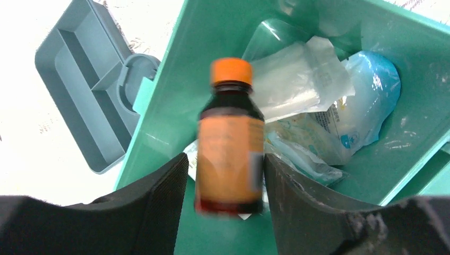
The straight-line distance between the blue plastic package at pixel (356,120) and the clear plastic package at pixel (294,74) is 6.9 centimeters.
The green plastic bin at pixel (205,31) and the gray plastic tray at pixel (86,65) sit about 25.6 centimeters from each other.
